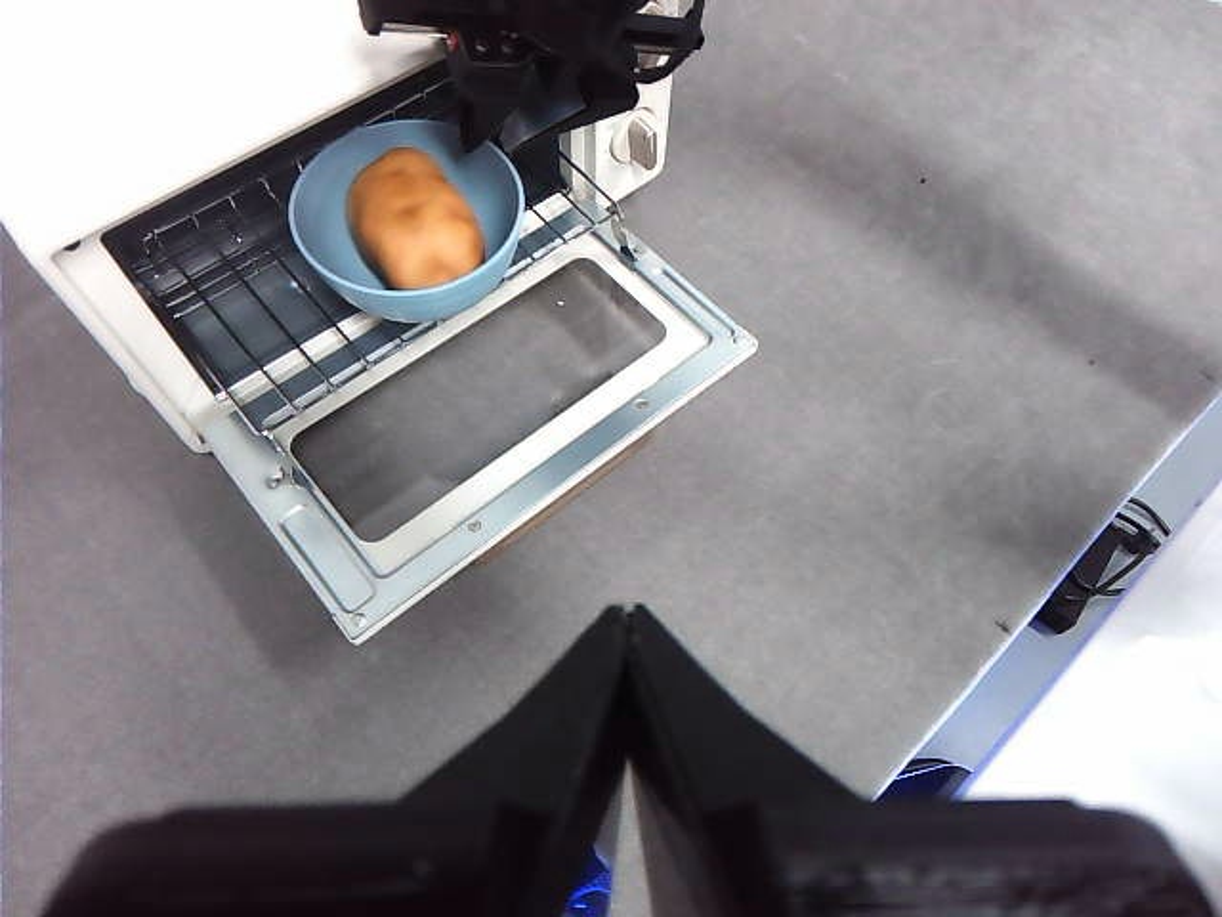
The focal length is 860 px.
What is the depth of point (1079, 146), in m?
0.68
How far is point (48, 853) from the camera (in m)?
0.43
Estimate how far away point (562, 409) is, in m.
0.56
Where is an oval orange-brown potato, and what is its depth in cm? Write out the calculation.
Pixel: (413, 216)
Edge pixels: (368, 165), (454, 280)
Size in pixels = sqrt((454 - 368)^2 + (280 - 165)^2) = 144 px
Real size ≈ 8.0 cm
Distance = focal length * real size / size in pixels = 860 * 8.0 / 144 = 47.8 cm
